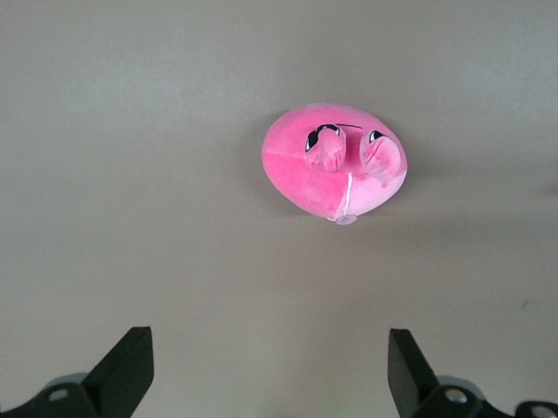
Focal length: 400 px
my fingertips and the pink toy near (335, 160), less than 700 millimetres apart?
Yes.

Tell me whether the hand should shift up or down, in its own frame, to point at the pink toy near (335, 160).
Up.

